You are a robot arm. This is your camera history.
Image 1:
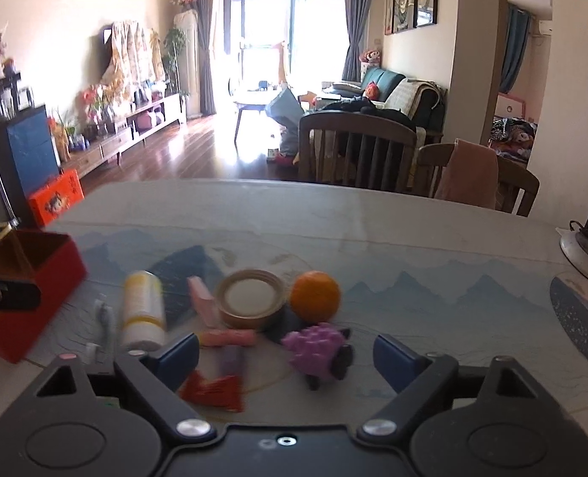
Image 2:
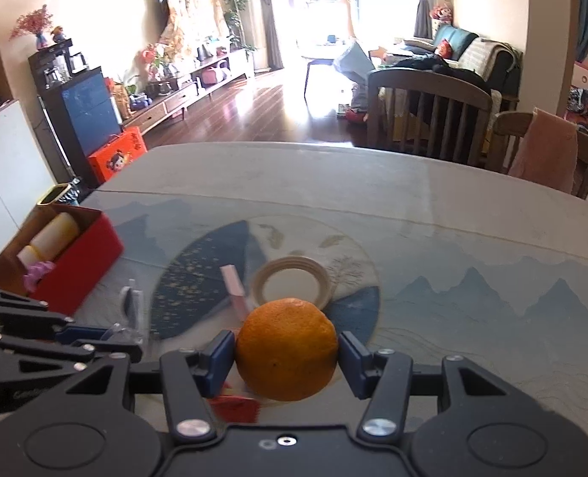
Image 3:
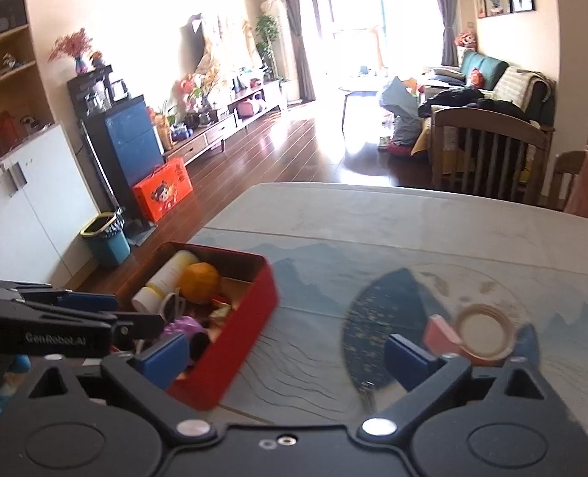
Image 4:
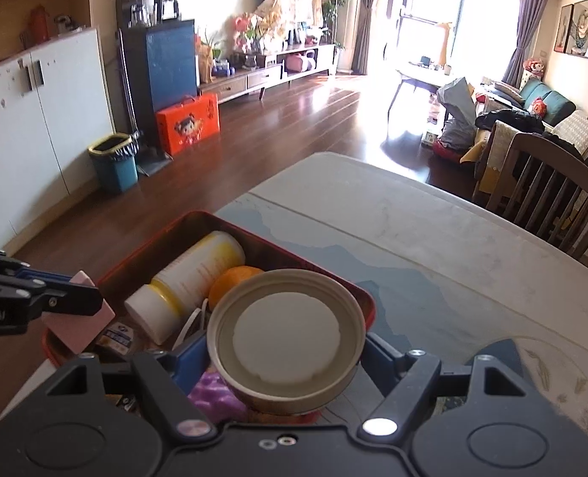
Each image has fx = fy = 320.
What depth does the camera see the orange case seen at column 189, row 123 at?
198.0 centimeters

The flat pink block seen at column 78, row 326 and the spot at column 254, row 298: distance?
11.7 centimeters

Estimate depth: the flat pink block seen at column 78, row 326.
15.7 centimeters

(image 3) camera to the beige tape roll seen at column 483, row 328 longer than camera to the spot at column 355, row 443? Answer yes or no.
Yes

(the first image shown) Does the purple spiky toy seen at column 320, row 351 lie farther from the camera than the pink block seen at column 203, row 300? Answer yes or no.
No

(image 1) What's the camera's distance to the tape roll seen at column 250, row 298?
33.2 centimeters

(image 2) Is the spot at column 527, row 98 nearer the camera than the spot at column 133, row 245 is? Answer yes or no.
No

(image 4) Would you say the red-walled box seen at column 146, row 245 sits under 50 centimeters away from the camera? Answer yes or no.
Yes

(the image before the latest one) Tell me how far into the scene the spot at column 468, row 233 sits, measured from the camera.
45.1 centimeters

